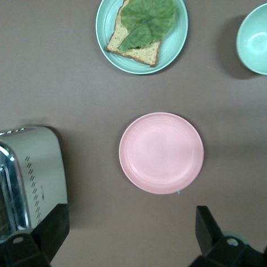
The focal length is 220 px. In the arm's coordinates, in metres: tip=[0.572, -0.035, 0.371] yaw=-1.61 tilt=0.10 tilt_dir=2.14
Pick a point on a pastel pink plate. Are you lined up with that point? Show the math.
Pastel pink plate: pixel (161, 152)
Where the gripper would land: (154, 139)
Error right in the image ≈ 0.016 m
Error up in the image ≈ -0.032 m
Image right, in the arm's axes = (cos(yaw), sin(yaw)) = (cos(-1.61), sin(-1.61)) = (-0.039, -0.999)
Image up, in the arm's axes = (-sin(yaw), cos(yaw)) = (0.999, -0.039)
Move = error right × image right + error up × image up = 0.016 × (-0.039, -0.999) + (-0.032) × (0.999, -0.039) = (-0.033, -0.015) m
Target = tip + move = (0.572, -0.035) + (-0.033, -0.015) = (0.539, -0.050) m
Distance to move = √((-0.033)² + (-0.015)²) = 0.036 m
Lined up (within 0.02 m)? 0.036 ≥ 0.02, so no
